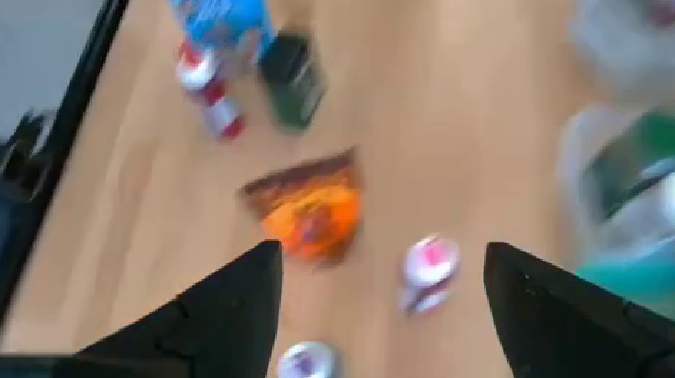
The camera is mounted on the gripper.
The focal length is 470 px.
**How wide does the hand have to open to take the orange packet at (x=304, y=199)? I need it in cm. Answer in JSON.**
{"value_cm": 7.4}

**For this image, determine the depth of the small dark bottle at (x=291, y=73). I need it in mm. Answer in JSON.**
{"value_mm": 395}

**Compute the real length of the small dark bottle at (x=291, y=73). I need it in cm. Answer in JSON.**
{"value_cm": 8.6}

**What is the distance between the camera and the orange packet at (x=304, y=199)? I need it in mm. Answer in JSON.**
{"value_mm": 326}

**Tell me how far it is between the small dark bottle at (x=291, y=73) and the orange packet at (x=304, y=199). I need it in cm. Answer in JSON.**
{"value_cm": 12.7}

